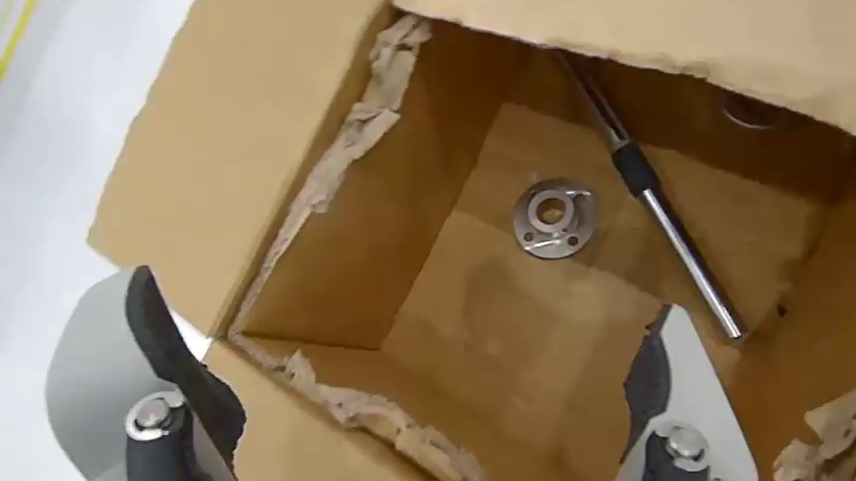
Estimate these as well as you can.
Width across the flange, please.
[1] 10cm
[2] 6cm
[2]

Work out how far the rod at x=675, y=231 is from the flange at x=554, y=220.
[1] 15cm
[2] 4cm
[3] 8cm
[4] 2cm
[3]

